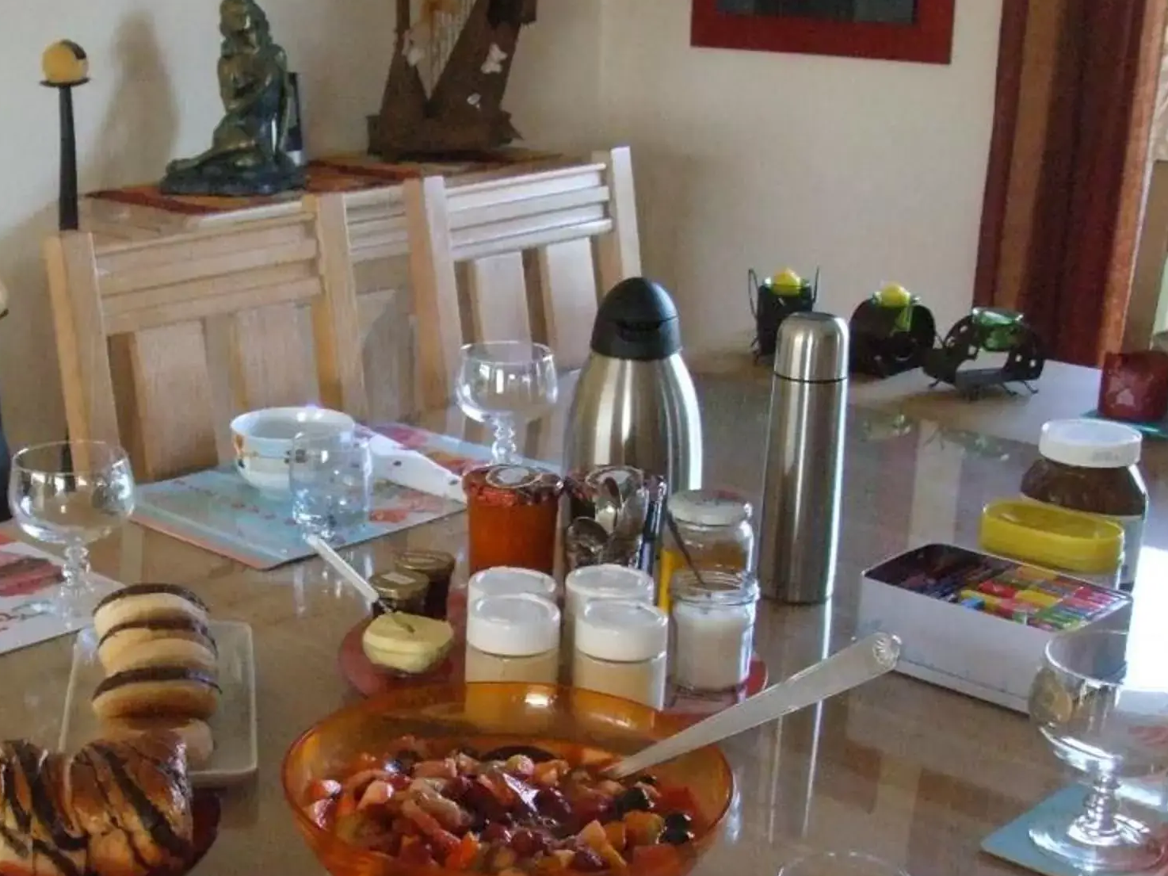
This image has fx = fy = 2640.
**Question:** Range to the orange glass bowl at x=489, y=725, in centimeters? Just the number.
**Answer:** 156

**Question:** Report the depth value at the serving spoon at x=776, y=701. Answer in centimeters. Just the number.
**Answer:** 151

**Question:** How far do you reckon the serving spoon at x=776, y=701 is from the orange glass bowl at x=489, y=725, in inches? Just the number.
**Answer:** 7

